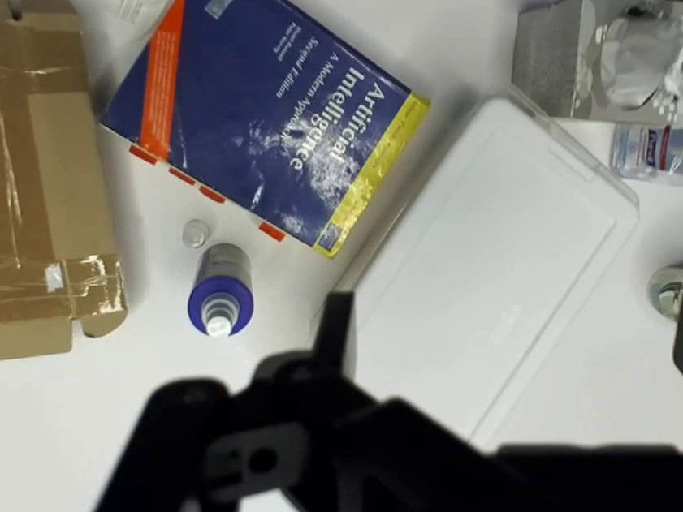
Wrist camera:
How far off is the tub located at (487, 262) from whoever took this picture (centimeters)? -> around 54.6 cm
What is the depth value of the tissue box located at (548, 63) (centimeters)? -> around 52.6 cm
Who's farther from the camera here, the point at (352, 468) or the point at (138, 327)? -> the point at (138, 327)
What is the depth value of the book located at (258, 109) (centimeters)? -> around 53.9 cm
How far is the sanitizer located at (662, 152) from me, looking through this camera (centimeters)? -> around 61.8 cm
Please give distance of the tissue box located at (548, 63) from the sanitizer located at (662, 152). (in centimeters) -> around 19.6 cm
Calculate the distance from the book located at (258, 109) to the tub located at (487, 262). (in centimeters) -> around 25.0 cm
